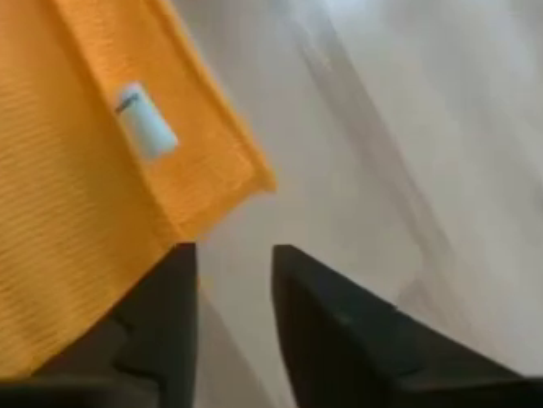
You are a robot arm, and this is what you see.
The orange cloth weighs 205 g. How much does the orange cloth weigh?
The orange cloth weighs 205 g.
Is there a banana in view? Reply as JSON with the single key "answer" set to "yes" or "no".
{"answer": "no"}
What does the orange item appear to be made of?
It appears to be made of woven or textured fabric.
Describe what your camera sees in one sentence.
A dark two-fingered gripper is above a pale, streaky surface, with a folded orange cloth bearing a small white tag at the left.
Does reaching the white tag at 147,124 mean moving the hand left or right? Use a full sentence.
The white tag at 147,124 is positioned to the gripper's left.
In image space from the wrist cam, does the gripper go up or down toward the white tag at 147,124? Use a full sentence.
Judging by the wrist camera, the tool tip reaches alignment with the white tag at 147,124 by moving up.
